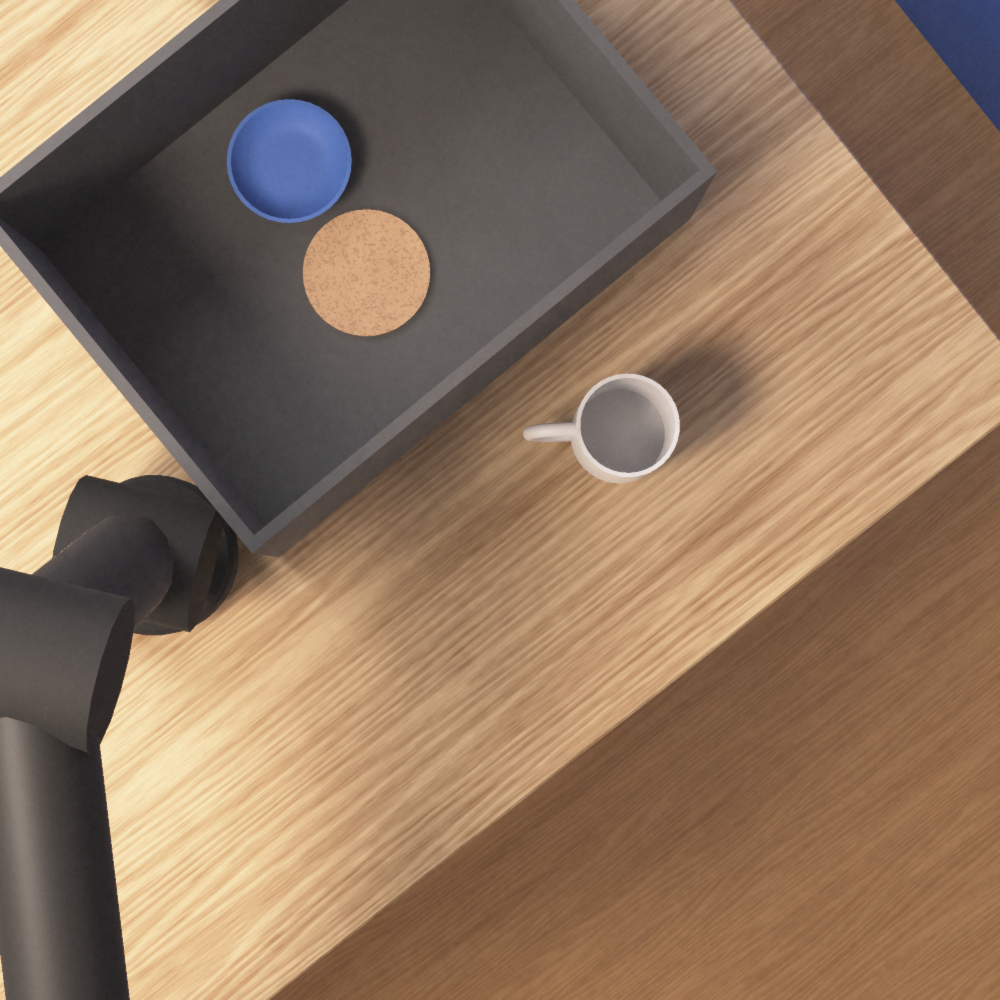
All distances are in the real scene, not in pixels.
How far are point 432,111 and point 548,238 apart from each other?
130 mm

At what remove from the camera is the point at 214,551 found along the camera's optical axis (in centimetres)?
138.6

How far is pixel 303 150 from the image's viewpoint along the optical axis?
1.467m

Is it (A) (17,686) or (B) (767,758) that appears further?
(B) (767,758)

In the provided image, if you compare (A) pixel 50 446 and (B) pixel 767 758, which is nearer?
(A) pixel 50 446

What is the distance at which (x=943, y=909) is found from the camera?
2.110 metres

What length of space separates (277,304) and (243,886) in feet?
1.423

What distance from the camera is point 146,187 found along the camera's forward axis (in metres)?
1.469

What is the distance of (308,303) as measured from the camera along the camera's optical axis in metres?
1.466

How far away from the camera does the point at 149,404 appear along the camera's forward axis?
4.314ft

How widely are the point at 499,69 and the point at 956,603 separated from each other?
36.47 inches

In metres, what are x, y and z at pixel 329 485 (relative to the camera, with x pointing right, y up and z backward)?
(-0.113, 0.010, -1.293)

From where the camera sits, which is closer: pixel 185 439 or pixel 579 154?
pixel 185 439

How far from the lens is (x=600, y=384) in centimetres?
138.4

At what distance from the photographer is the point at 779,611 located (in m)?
2.122

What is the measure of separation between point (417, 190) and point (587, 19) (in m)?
0.221

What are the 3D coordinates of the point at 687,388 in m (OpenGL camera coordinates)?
(0.141, 0.084, -1.469)

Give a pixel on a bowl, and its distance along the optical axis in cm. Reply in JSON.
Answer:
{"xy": [289, 161], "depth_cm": 146.7}
